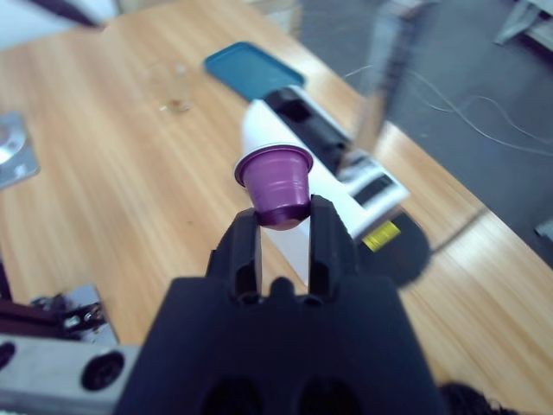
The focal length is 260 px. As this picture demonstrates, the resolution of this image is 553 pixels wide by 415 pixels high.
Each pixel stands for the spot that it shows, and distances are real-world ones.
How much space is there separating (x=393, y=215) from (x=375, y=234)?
0.119 feet

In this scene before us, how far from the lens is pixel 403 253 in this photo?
11.06 inches

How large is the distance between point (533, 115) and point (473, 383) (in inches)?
99.33

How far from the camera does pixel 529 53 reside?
2.41 meters

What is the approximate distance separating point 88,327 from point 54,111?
0.48 meters

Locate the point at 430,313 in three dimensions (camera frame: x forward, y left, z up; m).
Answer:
(0.423, -0.244, -0.156)

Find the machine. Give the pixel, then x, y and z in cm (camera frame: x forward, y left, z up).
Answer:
(321,153), at (26.8, -4.1, 6.9)

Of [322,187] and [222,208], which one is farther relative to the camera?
[222,208]

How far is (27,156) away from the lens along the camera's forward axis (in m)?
0.47

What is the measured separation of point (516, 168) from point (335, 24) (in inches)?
72.95

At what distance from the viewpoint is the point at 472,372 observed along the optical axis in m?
0.39

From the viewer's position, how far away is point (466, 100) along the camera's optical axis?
6.341 feet

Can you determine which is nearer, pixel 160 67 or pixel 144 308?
pixel 144 308

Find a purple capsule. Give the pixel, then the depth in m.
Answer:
(276,179), 0.105 m

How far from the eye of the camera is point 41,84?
1.872ft

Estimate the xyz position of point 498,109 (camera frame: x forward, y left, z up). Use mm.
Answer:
(1930, -1649, 842)

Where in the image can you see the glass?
(174,86)

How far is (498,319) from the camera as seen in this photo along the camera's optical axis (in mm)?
428

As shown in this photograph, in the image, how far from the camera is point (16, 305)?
0.26 metres

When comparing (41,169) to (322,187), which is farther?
(41,169)
